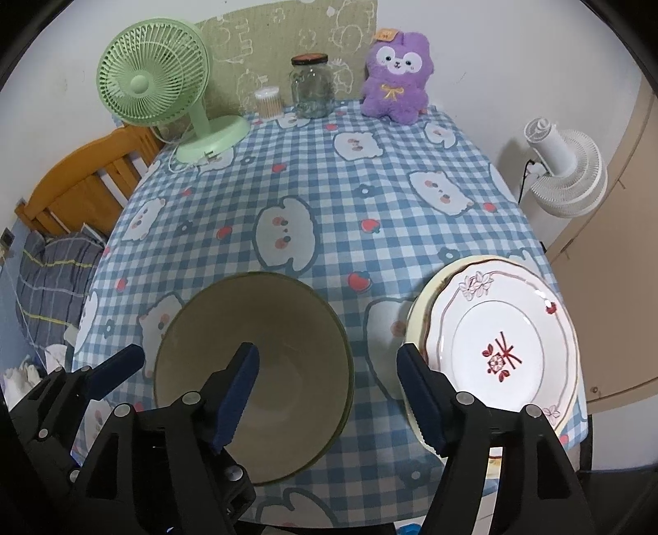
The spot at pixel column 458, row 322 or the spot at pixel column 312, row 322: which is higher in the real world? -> The spot at pixel column 312, row 322 is higher.
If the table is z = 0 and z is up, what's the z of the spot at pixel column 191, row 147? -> It's 2.0 cm up.
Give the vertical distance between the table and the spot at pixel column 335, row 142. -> Its height is 0.0 cm.
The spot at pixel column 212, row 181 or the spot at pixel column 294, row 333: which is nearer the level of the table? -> The spot at pixel column 212, row 181 is lower.
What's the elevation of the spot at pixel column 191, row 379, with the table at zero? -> It's 8.7 cm up.
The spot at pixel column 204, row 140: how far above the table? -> It's 2.1 cm up.
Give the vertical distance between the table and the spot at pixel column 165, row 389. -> Its height is 9.4 cm.
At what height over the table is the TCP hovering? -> The drop is 9.9 cm.
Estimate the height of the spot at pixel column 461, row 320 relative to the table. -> Its height is 3.1 cm.
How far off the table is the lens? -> It's 23.0 cm up.
